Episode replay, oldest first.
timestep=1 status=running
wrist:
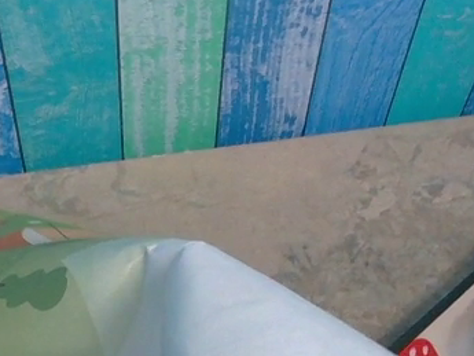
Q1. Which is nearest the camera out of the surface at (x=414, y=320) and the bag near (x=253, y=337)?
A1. the bag near (x=253, y=337)

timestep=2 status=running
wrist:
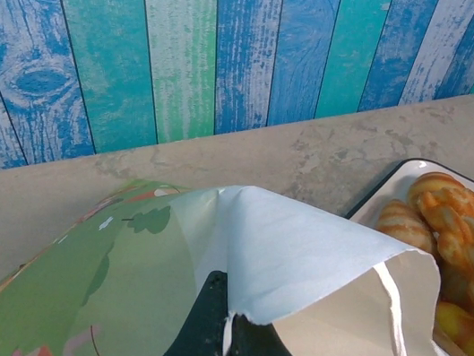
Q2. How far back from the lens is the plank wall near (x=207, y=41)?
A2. around 48.0 centimetres

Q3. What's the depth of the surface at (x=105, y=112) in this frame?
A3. around 49.1 centimetres

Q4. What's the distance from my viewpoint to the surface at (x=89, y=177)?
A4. around 47.0 centimetres

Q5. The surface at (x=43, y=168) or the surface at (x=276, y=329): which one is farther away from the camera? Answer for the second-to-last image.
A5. the surface at (x=43, y=168)

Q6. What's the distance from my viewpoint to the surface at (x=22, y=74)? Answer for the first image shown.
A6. around 43.6 centimetres

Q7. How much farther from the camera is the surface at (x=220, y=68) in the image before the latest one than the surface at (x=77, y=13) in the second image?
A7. 9.9 centimetres

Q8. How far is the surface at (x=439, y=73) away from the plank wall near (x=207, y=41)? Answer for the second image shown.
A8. around 47.8 centimetres

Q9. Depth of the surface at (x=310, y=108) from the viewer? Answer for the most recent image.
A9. around 62.1 centimetres

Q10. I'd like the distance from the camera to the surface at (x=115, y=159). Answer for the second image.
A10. around 49.9 centimetres

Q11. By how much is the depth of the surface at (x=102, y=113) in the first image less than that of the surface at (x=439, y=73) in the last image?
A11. 19.5 centimetres

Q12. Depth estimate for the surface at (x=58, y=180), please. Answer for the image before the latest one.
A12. around 46.7 centimetres

